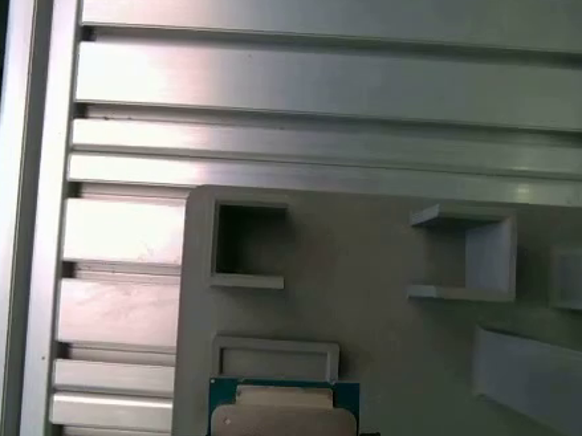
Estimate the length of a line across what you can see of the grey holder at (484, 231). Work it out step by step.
Real size ≈ 3.8 cm
Edge pixels: (461, 300), (464, 206)
Size in pixels = √((464 − 461)² + (300 − 206)²) = 94 px
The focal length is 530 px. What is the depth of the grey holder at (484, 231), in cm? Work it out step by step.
Depth = focal length × real size / size in pixels = 530 × 3.8 / 94 = 21.4 cm
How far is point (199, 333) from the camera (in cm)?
25.0
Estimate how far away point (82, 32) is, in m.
0.267
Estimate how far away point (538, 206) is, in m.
0.253
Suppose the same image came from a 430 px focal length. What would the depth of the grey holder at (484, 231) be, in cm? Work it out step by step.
Depth = focal length × real size / size in pixels = 430 × 3.8 / 94 = 17.4 cm
